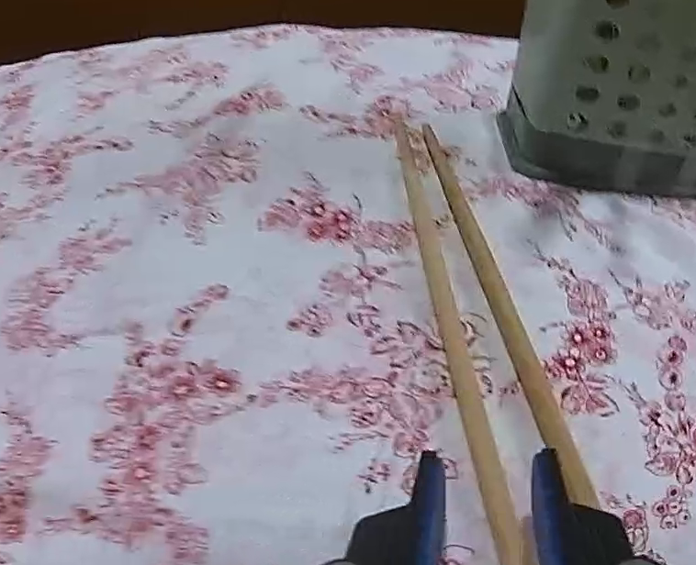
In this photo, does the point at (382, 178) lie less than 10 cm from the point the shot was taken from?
No

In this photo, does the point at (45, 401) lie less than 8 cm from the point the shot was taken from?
No

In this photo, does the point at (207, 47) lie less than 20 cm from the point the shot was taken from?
No

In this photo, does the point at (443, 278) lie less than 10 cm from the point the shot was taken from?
No

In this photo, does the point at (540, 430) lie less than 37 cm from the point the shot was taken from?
Yes

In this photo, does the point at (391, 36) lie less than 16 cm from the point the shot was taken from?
No

